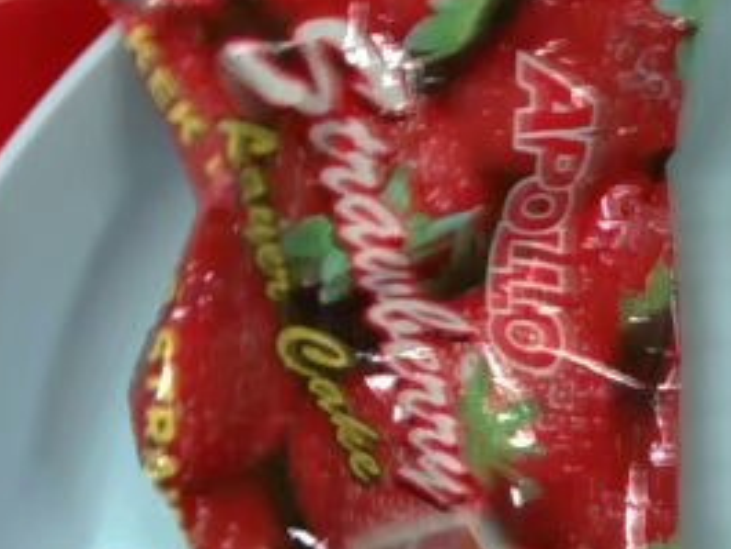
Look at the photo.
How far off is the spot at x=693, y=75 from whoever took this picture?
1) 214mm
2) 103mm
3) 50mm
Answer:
2) 103mm
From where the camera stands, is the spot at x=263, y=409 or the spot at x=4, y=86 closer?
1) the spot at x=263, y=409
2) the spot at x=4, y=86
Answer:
1) the spot at x=263, y=409
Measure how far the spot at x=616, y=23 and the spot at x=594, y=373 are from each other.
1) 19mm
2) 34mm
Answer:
2) 34mm
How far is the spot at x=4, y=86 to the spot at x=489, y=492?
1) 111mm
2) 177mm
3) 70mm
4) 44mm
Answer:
3) 70mm
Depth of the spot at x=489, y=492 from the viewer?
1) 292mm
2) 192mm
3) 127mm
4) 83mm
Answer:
4) 83mm
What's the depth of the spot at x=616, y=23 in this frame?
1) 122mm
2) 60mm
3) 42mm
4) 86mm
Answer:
4) 86mm
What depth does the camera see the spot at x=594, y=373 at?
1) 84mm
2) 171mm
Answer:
1) 84mm
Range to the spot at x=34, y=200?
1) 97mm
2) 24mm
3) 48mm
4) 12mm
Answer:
1) 97mm
